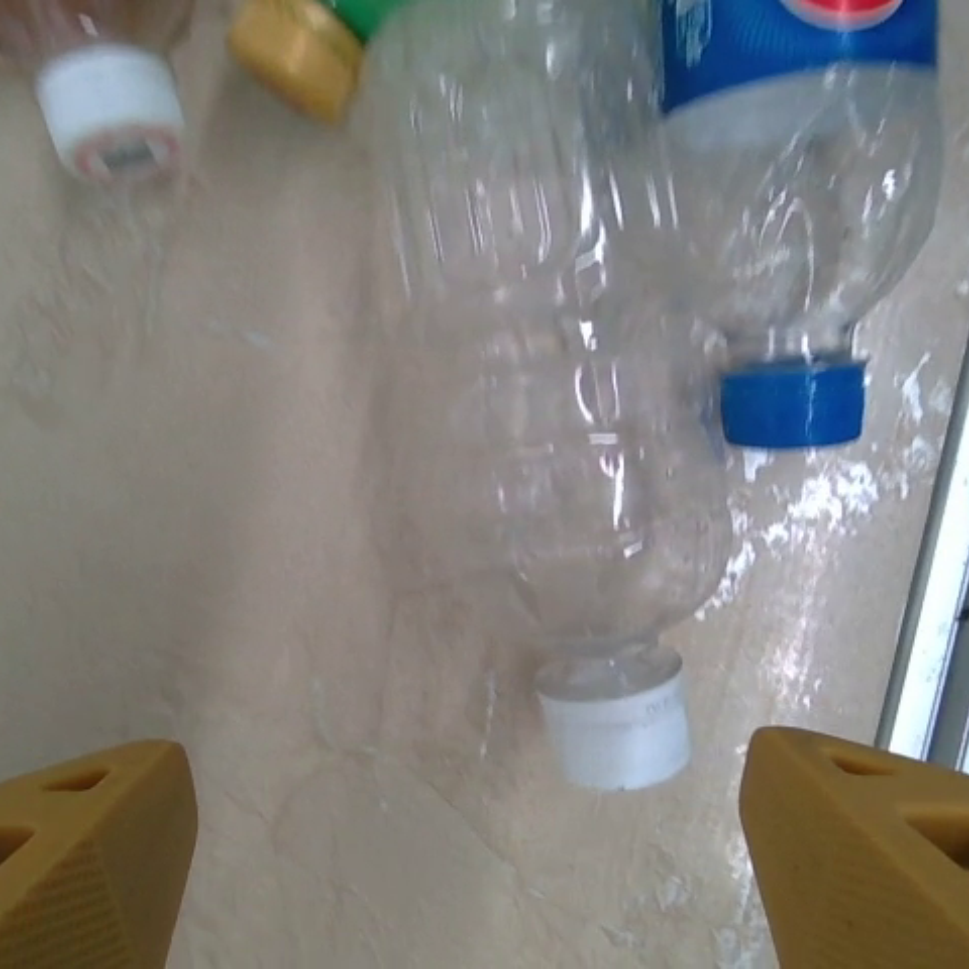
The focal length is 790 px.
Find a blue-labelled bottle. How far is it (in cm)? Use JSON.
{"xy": [796, 122], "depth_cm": 15.1}
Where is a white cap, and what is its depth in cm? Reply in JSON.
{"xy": [618, 729], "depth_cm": 16.1}
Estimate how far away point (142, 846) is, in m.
0.081
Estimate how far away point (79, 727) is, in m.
0.218
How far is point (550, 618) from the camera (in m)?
0.175
